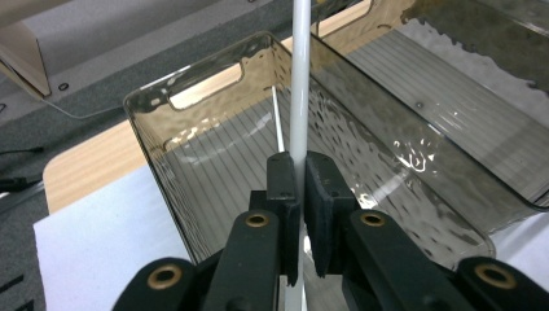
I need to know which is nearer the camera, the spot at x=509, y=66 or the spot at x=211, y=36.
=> Between the spot at x=211, y=36 and the spot at x=509, y=66, the nearer to the camera turns out to be the spot at x=509, y=66.
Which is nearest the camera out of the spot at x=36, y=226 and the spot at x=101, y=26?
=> Out of the spot at x=36, y=226 and the spot at x=101, y=26, closest to the camera is the spot at x=36, y=226.
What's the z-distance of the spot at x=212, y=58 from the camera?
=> Seen from the camera, the spot at x=212, y=58 lies at a depth of 0.9 ft.
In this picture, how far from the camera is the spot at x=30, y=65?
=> From where the picture was taken, the spot at x=30, y=65 is about 4.5 ft away.
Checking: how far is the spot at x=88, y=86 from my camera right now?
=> The spot at x=88, y=86 lies at roughly 4.5 ft from the camera.
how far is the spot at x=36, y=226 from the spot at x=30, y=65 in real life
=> A string stretched from the spot at x=30, y=65 to the spot at x=36, y=226 would measure 5.1 ft.
